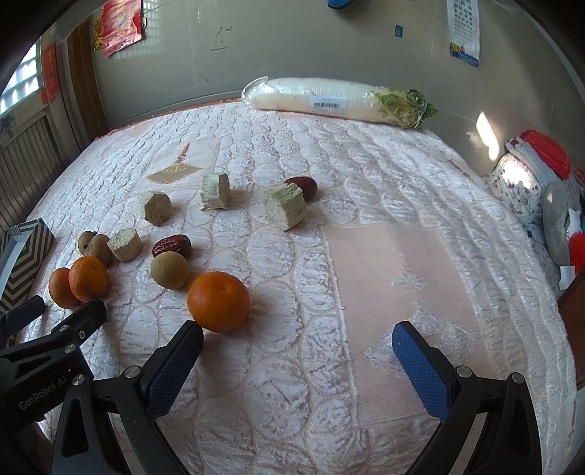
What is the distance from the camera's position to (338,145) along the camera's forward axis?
10.38 inches

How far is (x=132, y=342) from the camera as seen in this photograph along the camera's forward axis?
0.101 m

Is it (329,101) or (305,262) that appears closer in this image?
(305,262)

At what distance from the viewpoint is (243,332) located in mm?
112

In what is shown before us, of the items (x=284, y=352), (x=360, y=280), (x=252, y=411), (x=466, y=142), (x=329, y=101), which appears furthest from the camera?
(x=466, y=142)

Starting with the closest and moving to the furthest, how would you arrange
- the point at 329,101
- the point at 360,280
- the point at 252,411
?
the point at 252,411 → the point at 360,280 → the point at 329,101

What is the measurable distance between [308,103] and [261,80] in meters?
0.103

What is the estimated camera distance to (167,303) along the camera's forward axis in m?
0.121

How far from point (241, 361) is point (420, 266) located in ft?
0.428

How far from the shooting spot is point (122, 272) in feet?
0.449

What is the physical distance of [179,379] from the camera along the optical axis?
7.4 cm

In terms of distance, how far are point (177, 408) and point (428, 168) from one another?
320 mm

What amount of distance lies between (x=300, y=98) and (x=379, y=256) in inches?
11.95

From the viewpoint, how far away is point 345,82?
303mm

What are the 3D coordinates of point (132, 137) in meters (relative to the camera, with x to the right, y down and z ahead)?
(-0.336, -0.223, 0.354)

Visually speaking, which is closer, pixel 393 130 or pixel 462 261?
pixel 462 261

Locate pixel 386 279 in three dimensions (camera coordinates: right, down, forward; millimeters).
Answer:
(61, 26, 134)

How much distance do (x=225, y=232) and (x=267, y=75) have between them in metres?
0.652

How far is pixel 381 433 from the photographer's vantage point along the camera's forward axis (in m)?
0.072

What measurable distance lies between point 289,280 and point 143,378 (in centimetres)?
9.8

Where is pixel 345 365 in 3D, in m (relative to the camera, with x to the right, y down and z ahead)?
(0.027, 0.064, 0.098)

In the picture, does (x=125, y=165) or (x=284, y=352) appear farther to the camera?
(x=125, y=165)

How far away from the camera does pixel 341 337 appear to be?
0.109 m
